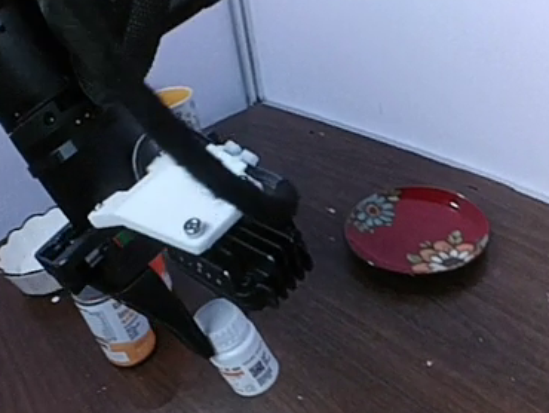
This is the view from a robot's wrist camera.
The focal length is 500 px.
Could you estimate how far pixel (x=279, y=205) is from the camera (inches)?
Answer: 6.6 in.
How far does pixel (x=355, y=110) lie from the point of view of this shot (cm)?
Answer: 79.6 cm from the camera.
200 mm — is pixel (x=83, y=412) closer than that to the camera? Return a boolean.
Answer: false
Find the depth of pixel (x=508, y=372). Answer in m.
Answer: 0.371 m from the camera.
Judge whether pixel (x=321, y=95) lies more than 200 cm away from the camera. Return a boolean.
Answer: false
